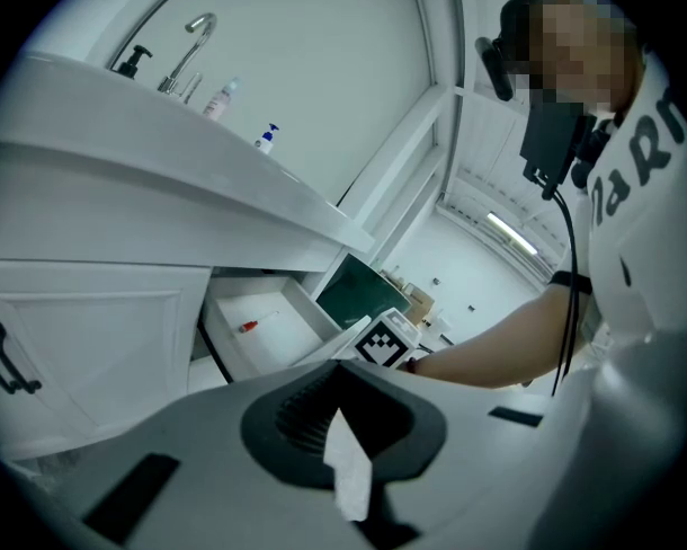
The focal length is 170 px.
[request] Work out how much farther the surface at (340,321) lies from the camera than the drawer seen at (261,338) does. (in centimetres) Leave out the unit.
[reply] 80.4
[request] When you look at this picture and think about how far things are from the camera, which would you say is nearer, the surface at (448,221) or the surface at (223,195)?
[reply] surface at (223,195)
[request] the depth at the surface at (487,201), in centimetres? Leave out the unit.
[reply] 224.7
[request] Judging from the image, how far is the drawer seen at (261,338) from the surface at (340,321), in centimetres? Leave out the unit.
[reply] 83.7
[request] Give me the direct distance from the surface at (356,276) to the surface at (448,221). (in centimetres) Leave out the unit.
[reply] 341.1
